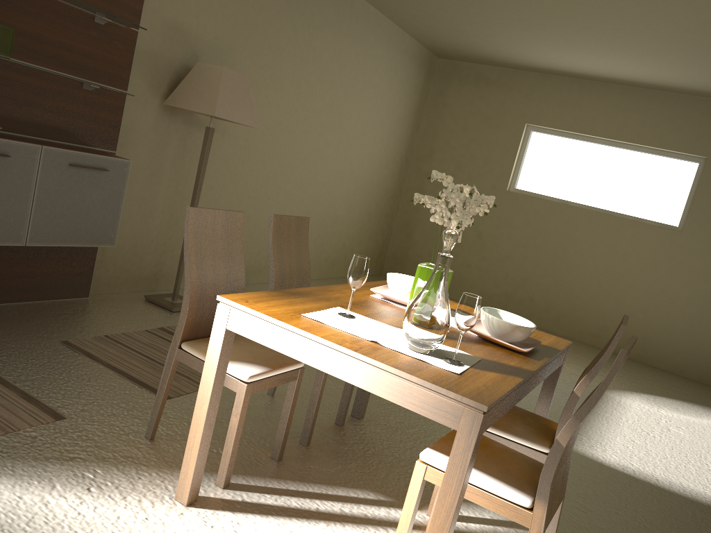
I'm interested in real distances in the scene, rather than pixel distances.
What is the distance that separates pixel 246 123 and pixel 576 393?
10.0 feet

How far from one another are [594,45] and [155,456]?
5.34 m

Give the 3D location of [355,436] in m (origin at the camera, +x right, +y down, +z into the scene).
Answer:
(0.00, 0.88, 3.19)

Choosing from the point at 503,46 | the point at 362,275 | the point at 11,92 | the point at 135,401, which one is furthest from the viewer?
the point at 503,46

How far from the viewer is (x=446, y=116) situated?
8076 millimetres

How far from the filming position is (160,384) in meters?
2.60

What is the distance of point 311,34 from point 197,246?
3755mm

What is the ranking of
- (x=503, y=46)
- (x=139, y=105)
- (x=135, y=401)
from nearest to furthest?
(x=135, y=401)
(x=139, y=105)
(x=503, y=46)

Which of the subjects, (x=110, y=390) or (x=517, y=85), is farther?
(x=517, y=85)

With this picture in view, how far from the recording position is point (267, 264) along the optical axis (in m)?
6.15

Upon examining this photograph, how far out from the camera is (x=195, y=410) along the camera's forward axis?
2.21m

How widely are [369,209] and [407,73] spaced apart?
1715 millimetres

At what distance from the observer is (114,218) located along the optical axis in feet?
12.8

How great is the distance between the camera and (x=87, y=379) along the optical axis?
3.06 meters

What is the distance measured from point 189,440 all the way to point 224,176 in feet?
11.0

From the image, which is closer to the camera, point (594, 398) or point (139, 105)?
point (594, 398)

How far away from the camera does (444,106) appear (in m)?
8.08

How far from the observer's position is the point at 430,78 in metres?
8.09

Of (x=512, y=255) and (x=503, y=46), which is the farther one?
(x=512, y=255)

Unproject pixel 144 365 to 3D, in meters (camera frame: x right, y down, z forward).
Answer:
(-1.16, 0.55, 3.40)

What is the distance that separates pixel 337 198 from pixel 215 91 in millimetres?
2858

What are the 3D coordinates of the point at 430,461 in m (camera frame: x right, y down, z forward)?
(0.25, 0.65, 2.04)

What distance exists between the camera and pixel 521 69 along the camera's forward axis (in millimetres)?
7538
